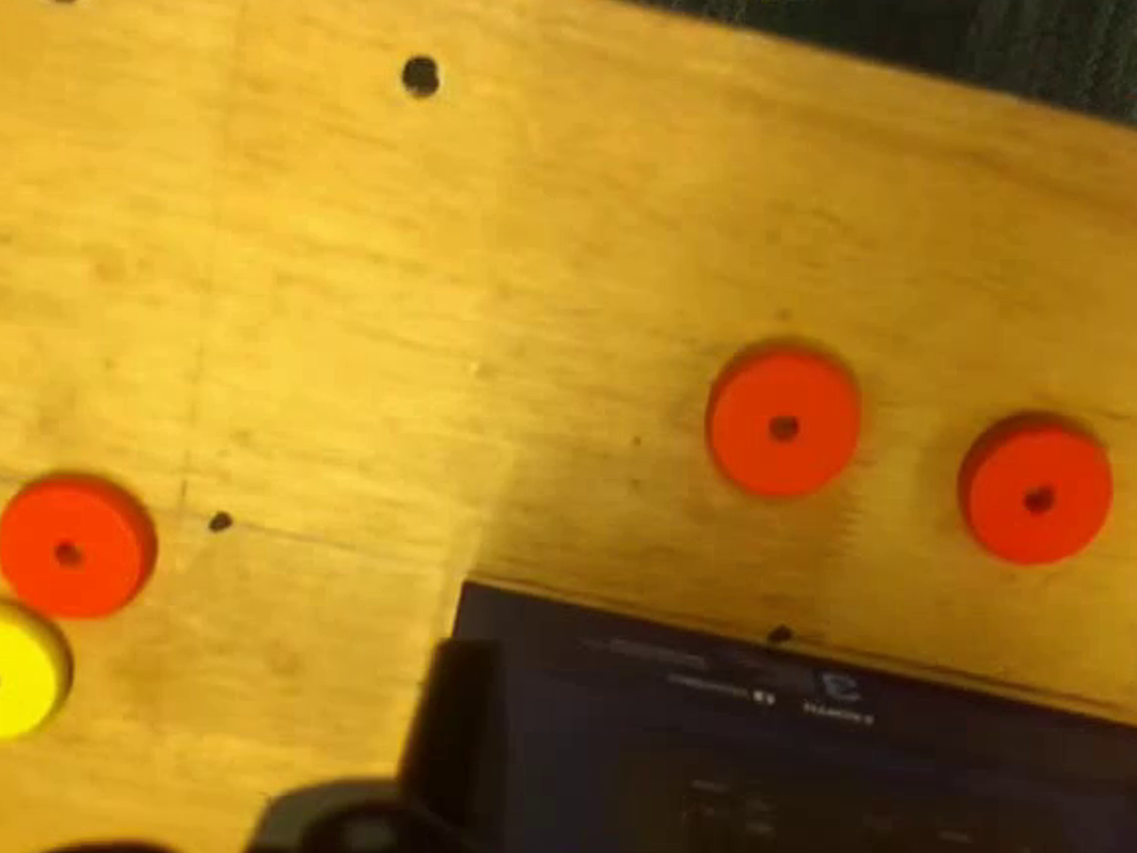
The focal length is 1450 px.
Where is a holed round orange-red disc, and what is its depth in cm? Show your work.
Pixel: (78, 527)
Opposite edges: (76, 477), (76, 616)
Size in pixels = 616 - 477 = 139 px
Actual size ≈ 3.6 cm
Depth = focal length * actual size / size in pixels = 1450 * 3.6 / 139 = 37.6 cm
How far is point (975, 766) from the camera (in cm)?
34.3
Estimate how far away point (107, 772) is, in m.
0.39
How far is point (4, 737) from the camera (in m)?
0.37
